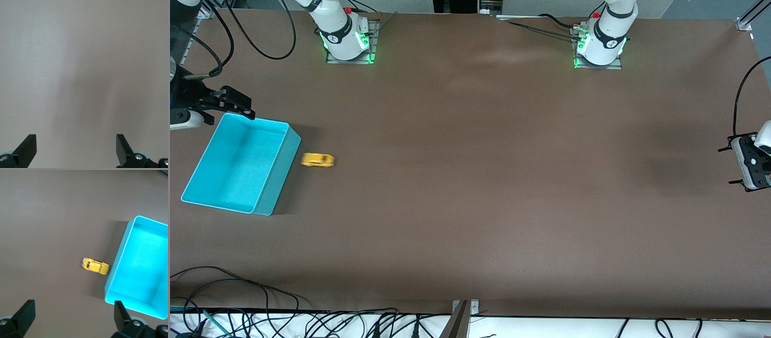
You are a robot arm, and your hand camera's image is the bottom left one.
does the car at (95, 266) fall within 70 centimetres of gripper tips yes
